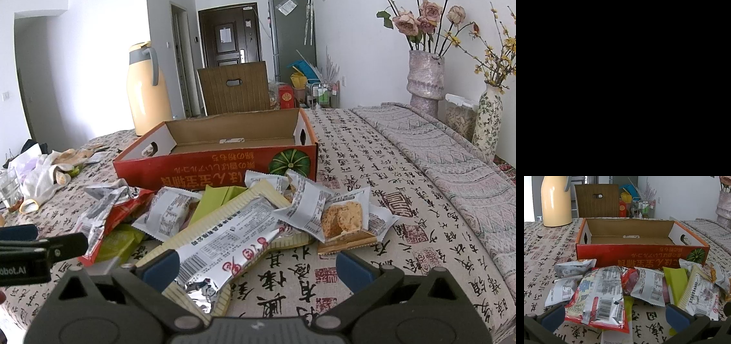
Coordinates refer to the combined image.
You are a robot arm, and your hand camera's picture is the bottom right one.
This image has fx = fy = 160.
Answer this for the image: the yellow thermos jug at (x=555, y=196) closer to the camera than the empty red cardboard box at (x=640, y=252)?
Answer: Nope.
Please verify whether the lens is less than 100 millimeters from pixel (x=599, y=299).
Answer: Nope.
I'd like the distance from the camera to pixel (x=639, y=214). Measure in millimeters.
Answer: 2297 millimeters.
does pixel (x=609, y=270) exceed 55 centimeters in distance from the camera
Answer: Nope.
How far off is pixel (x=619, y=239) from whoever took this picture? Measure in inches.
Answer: 21.1 inches.
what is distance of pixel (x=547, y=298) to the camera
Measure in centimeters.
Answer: 24.6 centimeters.
